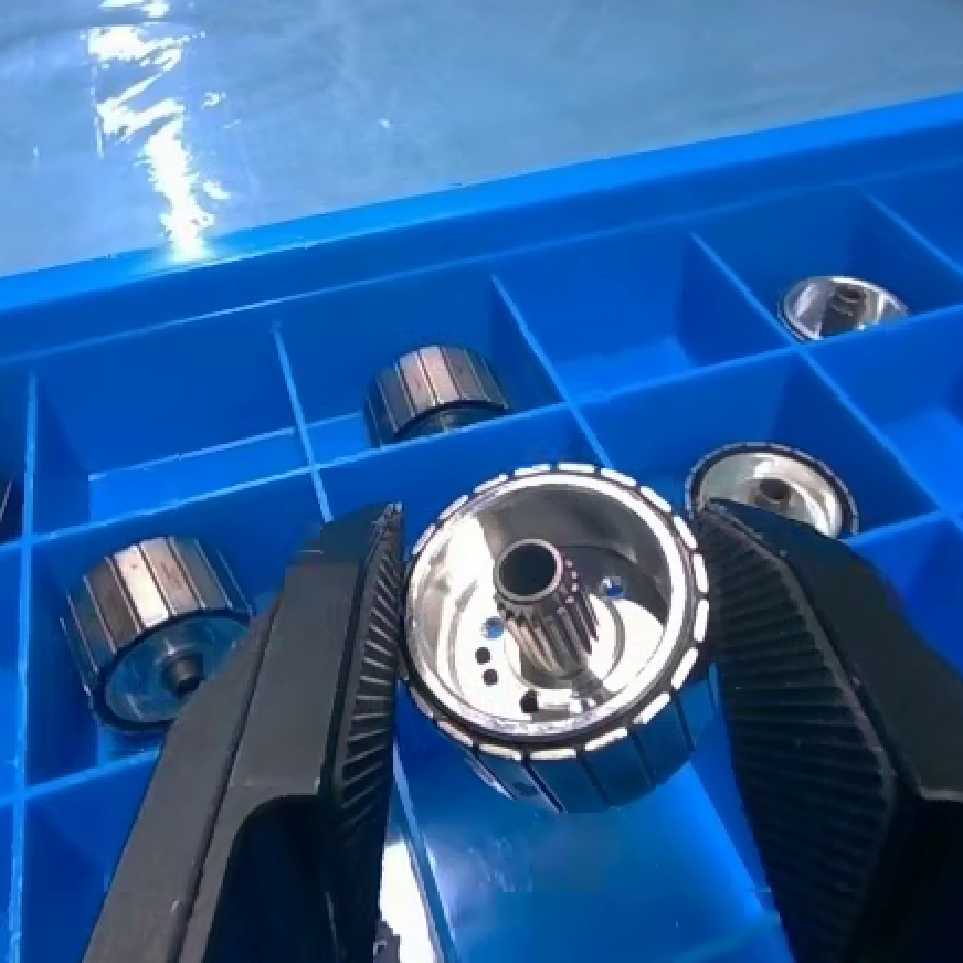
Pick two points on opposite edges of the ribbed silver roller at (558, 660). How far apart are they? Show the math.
Physical size ~ 3.7 cm
Edge pixels: (553, 466), (562, 809)
Apparent size = sqrt((562 - 553)**2 + (809 - 466)**2) = 343 px
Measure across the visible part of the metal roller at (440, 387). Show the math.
Physical size ~ 2.8 cm
Edge pixels: (367, 406), (493, 374)
Apparent size = sqrt((493 - 367)**2 + (406 - 374)**2) = 130 px
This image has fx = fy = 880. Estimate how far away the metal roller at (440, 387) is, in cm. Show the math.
Distance from the camera = focal length * physical size / apparent size = 880 * 2.8 / 130 = 19.0 cm
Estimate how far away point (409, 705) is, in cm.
15.8
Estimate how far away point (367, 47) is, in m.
0.422
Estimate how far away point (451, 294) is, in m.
0.198
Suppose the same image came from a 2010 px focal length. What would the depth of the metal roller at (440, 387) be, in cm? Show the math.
Distance from the camera = focal length * physical size / apparent size = 2010 * 2.8 / 130 = 43.3 cm
